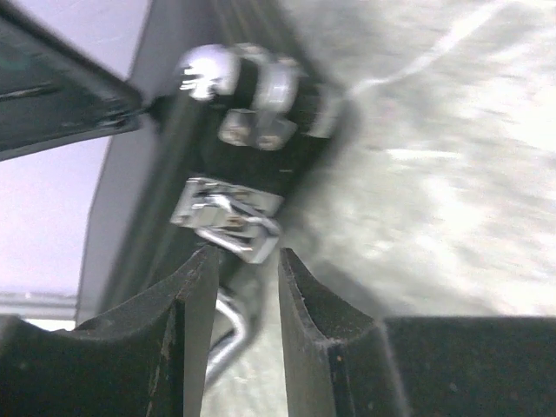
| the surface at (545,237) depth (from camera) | 3 inches. |
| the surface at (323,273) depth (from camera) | 6 inches. |
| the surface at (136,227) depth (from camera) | 7 inches. |
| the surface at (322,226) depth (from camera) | 6 inches. |
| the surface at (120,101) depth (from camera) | 6 inches. |
